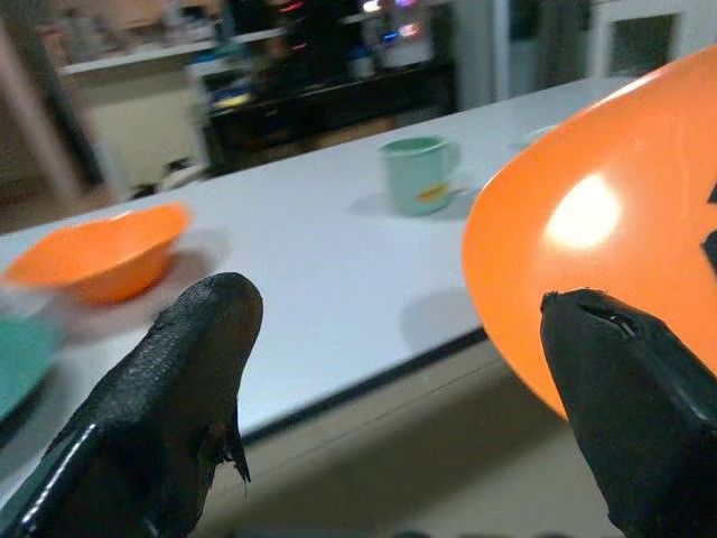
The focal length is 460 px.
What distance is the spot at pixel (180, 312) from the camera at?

about 0.077 m

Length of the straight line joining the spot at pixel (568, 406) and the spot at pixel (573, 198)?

about 0.217 m

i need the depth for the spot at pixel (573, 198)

about 0.274 m

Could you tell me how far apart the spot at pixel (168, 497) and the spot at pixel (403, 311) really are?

about 0.308 m

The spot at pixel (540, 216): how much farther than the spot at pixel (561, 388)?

about 0.189 m

